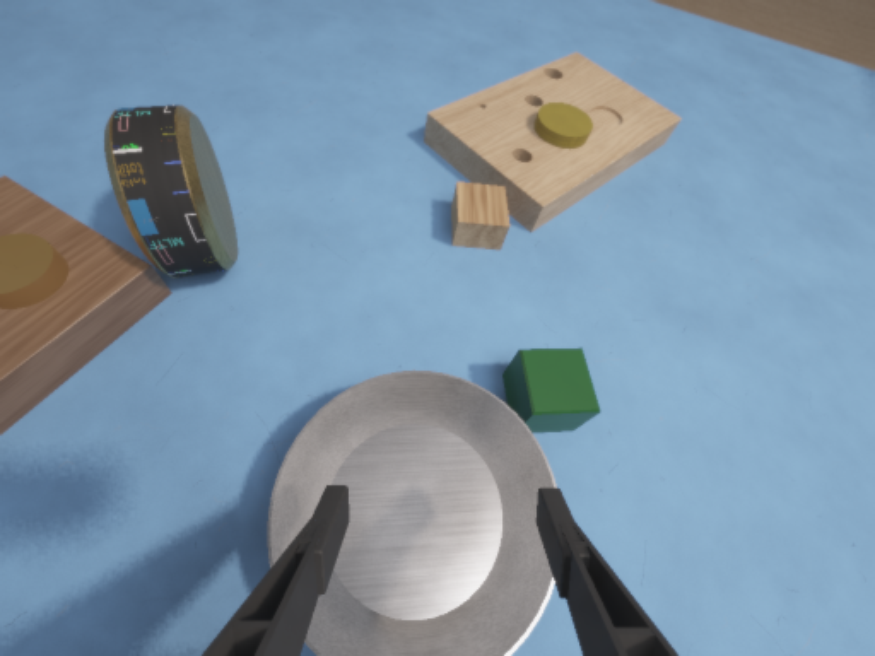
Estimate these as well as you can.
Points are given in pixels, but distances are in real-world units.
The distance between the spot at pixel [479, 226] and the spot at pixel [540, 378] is 11.5 centimeters.
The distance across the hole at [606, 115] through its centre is 2.8 centimeters.
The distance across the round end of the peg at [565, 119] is 4.4 centimeters.
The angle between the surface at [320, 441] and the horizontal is 59°.
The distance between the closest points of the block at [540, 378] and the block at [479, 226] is 9.5 centimeters.
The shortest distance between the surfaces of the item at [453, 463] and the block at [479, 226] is 11.3 centimeters.
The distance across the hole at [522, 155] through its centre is 1.6 centimeters.
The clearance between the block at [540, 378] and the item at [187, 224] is 16.1 centimeters.
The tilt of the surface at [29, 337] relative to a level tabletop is 0°.
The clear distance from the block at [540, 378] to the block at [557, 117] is 11.3 centimeters.
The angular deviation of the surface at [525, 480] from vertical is 32°.
